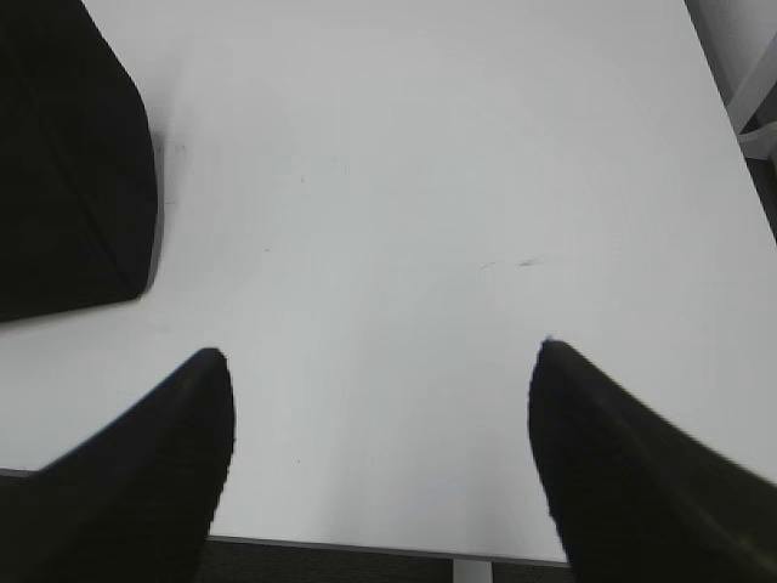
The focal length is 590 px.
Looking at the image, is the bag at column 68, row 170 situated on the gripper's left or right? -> Left, that's it.
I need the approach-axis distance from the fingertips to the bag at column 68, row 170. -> I'd say 18.5 cm.
